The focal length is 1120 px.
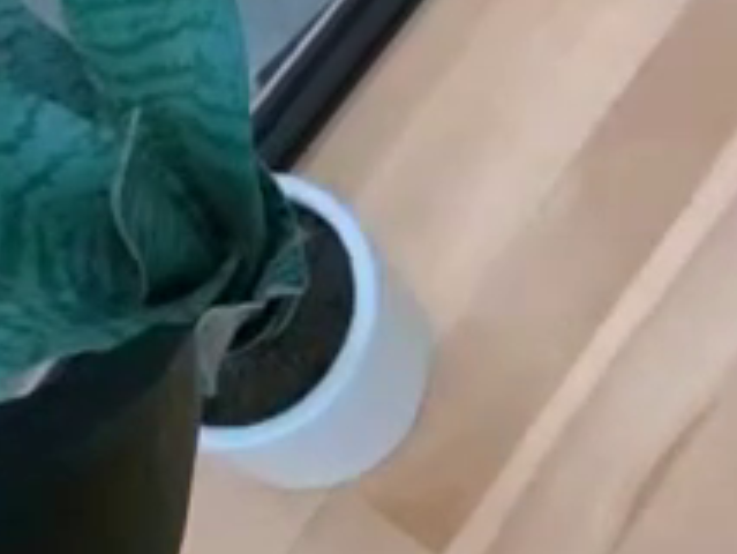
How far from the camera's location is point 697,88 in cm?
43.7

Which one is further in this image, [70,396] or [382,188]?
[382,188]

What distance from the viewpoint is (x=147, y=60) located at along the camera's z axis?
0.974ft

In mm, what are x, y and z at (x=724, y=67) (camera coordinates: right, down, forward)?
(141, -83, 437)

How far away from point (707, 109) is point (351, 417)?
18.7cm

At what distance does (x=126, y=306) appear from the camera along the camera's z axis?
0.304 meters

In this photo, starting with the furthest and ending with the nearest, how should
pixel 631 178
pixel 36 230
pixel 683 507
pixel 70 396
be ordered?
1. pixel 631 178
2. pixel 683 507
3. pixel 36 230
4. pixel 70 396

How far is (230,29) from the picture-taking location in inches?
11.38

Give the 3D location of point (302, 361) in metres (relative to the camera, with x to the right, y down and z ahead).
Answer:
(-0.021, 0.027, 0.366)

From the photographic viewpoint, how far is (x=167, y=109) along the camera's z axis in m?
0.303

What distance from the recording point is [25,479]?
75 mm

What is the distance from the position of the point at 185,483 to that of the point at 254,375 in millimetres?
266

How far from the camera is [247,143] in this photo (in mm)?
300

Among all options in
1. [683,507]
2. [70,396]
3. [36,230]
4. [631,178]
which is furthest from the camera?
[631,178]

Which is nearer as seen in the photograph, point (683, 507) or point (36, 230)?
point (36, 230)

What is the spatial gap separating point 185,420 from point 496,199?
1.145ft

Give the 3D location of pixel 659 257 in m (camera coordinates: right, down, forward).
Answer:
(0.108, -0.008, 0.417)

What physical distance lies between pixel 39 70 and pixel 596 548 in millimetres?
239

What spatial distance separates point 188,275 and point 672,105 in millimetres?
222

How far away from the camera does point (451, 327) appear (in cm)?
43.2

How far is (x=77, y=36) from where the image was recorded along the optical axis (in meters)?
0.299

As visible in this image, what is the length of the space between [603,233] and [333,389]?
13.3cm
